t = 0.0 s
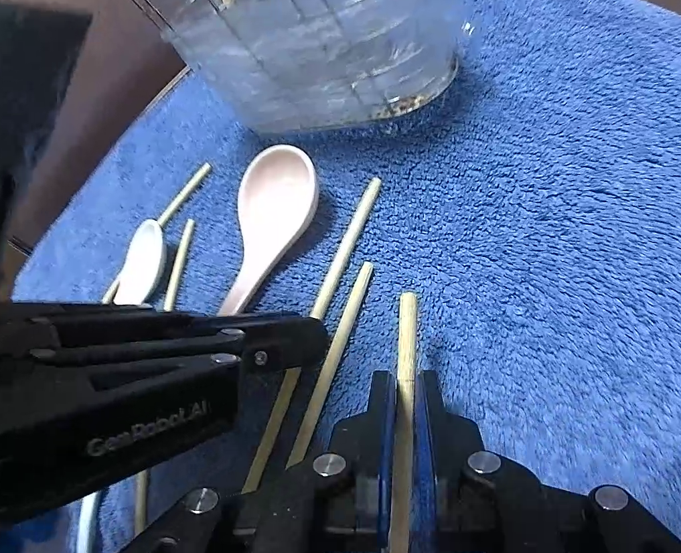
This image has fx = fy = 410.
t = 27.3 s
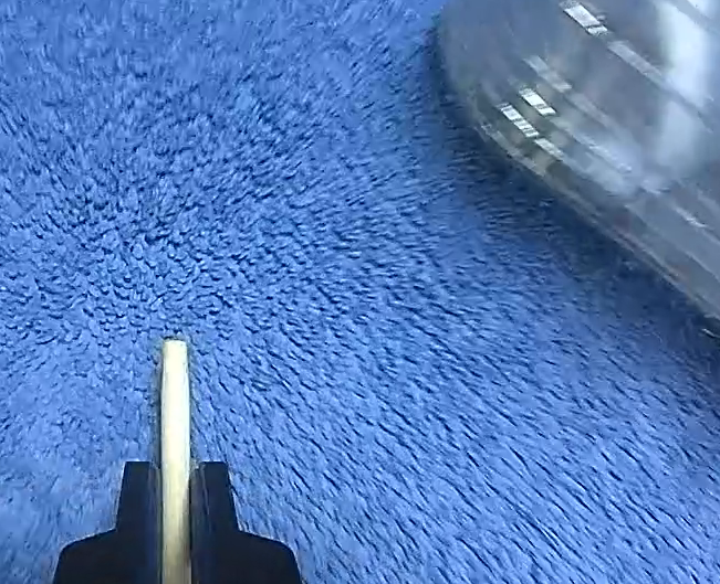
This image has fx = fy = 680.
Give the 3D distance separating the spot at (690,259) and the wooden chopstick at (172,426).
About 13 cm, straight-line.
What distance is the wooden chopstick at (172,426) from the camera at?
Estimated at 12 cm.
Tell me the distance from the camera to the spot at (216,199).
Looks like 14 cm.
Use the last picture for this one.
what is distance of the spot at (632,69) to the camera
About 14 cm from the camera.
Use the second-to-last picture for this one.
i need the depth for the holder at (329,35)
It's about 15 cm away.
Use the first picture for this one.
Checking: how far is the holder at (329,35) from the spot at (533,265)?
13 cm
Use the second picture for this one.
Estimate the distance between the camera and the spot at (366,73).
17 cm from the camera.
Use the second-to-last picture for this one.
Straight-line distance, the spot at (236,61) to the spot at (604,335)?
I get 20 cm.
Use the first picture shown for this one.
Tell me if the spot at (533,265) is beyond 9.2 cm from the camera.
Yes
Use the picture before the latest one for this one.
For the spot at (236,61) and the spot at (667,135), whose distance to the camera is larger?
The spot at (236,61) is deeper.
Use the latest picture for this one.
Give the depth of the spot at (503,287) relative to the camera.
Approximately 16 cm.
